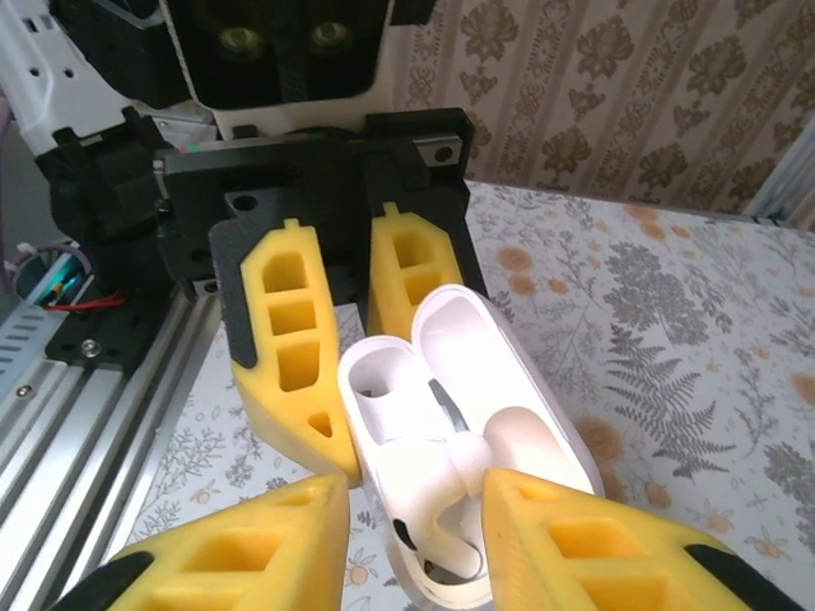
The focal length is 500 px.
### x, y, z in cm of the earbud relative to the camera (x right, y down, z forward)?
(0.3, 3.1, 8.8)

